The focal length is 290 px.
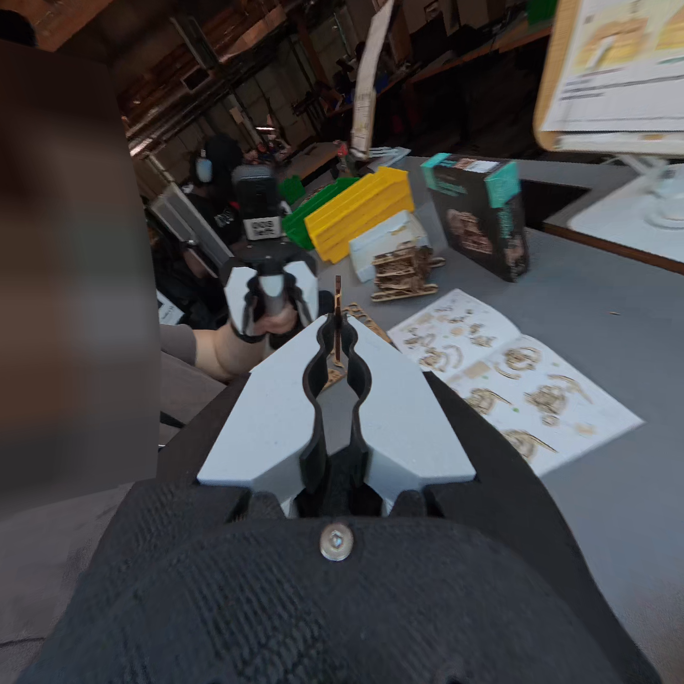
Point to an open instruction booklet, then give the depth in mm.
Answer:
(499, 370), 348 mm

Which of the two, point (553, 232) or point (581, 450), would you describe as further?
point (553, 232)

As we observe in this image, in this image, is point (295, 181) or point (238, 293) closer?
point (238, 293)

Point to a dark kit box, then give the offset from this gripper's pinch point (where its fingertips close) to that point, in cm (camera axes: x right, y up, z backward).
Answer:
(481, 218), offset (19.9, 16.1, -25.3)

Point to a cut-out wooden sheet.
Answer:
[363, 317]

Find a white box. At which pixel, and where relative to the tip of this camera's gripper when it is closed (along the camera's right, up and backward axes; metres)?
(385, 240), offset (0.116, 0.254, -0.602)

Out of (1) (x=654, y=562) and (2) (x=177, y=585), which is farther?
(1) (x=654, y=562)

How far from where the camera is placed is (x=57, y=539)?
0.266 meters

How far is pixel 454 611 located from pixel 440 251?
633 millimetres

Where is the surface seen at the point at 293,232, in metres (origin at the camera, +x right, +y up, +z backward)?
(-0.194, 0.437, -1.144)

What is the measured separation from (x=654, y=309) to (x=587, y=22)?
33.2 cm

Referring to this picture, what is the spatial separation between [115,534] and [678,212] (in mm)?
600

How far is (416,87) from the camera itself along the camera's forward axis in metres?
3.140

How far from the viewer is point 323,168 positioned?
1963 millimetres

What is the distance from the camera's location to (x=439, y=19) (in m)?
3.747

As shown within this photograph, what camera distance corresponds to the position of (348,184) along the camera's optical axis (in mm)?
1084

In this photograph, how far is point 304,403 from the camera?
8.4 centimetres

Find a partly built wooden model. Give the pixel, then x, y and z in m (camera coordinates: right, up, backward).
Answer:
[403, 272], at (0.111, 0.126, -0.519)

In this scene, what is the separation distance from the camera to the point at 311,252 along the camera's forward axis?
101.1 centimetres

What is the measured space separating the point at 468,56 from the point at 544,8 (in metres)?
0.473

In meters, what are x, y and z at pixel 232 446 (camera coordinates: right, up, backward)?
(-0.027, -0.026, -0.071)

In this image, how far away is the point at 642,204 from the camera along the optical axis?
16.14 inches
